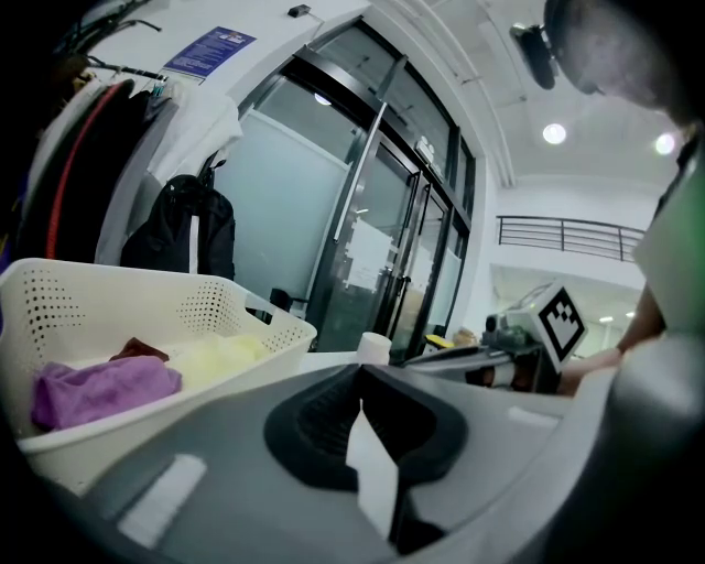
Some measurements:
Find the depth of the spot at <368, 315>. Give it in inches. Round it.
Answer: 64 inches
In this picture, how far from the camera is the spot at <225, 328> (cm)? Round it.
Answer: 28 centimetres
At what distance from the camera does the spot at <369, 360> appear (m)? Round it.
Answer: 0.42 metres
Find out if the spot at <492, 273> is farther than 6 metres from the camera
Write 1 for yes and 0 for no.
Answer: 0
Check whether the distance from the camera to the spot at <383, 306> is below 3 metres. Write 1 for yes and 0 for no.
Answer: 1
